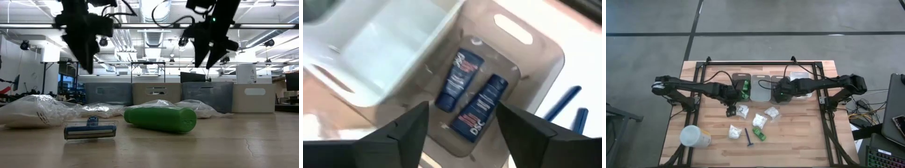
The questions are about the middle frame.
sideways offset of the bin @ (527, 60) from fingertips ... Right 0.10 m.
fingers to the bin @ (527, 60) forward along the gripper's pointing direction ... 0.13 m.
